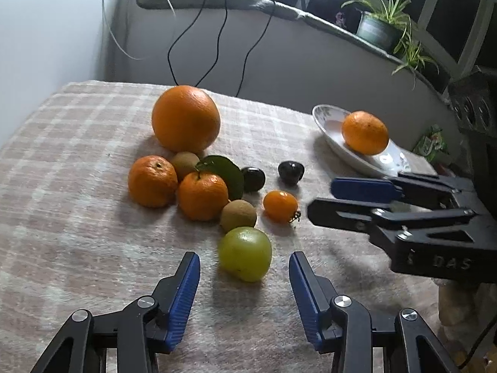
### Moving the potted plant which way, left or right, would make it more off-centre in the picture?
right

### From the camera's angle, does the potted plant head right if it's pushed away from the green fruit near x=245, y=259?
yes

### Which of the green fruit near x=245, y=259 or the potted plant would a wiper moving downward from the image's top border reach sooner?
the potted plant

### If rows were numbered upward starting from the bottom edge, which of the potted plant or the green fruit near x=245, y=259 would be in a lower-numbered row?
the green fruit

